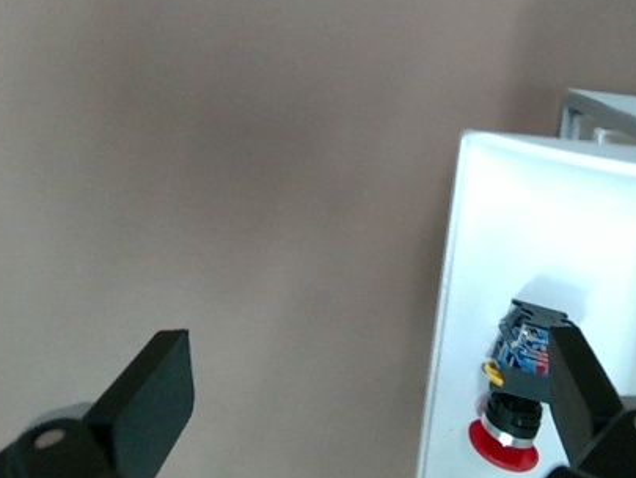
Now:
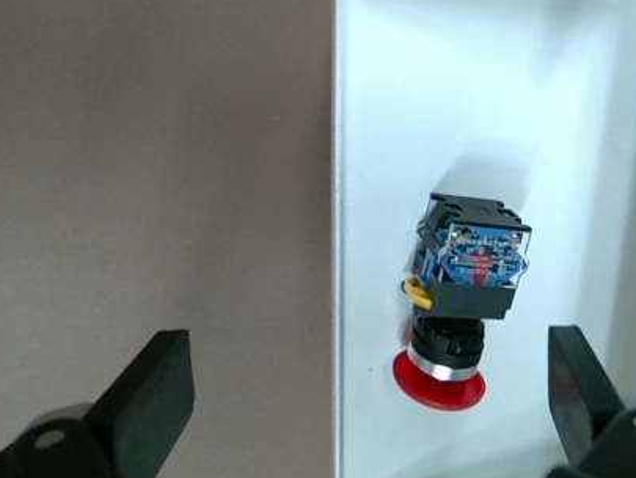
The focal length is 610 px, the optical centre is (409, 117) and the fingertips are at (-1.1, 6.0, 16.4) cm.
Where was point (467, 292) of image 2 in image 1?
[530, 378]
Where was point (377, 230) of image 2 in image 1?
[470, 321]
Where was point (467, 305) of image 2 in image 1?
[529, 389]
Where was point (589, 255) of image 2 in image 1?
out of view
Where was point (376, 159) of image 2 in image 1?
[474, 268]
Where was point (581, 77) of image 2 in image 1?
out of view
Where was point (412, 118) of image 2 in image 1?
[504, 243]
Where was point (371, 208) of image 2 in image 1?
[467, 304]
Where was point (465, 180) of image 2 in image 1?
[540, 293]
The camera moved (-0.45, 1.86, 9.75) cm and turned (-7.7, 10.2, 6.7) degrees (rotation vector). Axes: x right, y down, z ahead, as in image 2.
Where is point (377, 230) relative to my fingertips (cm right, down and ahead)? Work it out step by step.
In image 1: (470, 321)
Lens distortion: small
With the camera's turn undone = (470, 321) rotated by (7.7, -10.2, -6.7) degrees = (379, 231)
Shift in x = 379 − 377 = 2 px, too small to triangulate
Depth ≈ 23.9 cm
Right of the camera = (x − centre x) × depth / focal length = (377 − 409) × 23.9 / 610 = -1.3 cm
Down from the camera = (y − centre y) × depth / focal length = (230 − 117) × 23.9 / 610 = 4.4 cm
From the fingertips = (right, down, depth) − fingertips = (-1.3, 4.4, 23.9) − (-1.1, 6.0, 16.4) = (-0.2, -1.6, 7.5) cm
Between the fingers? no
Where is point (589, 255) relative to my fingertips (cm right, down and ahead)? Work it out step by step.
In image 1: out of view, so can't triangulate
Depth ≈ 27.4 cm
Right of the camera = (x − centre x) × depth / focal length = (589 − 409) × 27.4 / 610 = 8.1 cm
Down from the camera = (y − centre y) × depth / focal length = (255 − 117) × 27.4 / 610 = 6.2 cm
From the fingertips = (right, down, depth) − fingertips = (8.1, 6.2, 27.4) − (-1.1, 6.0, 16.4) = (9.2, 0.2, 11.0) cm
Between the fingers? no
